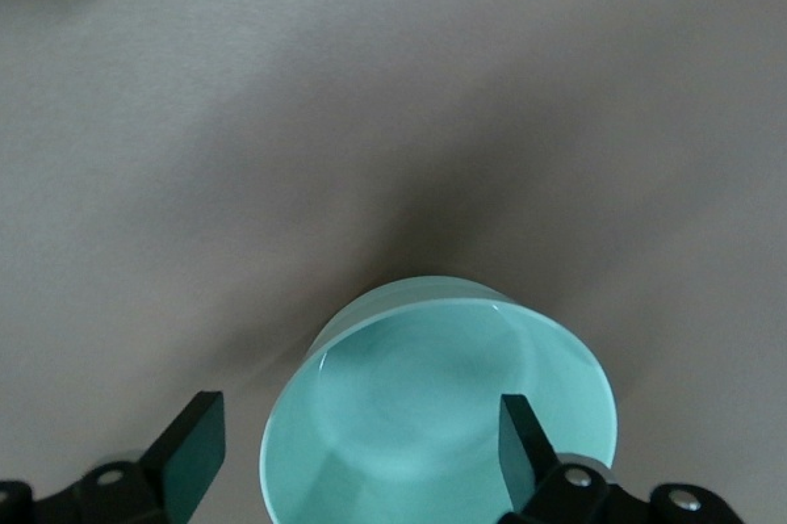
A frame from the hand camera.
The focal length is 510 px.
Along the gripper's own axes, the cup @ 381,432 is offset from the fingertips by 0.4 cm right, 3.2 cm down and 4.2 cm forward.
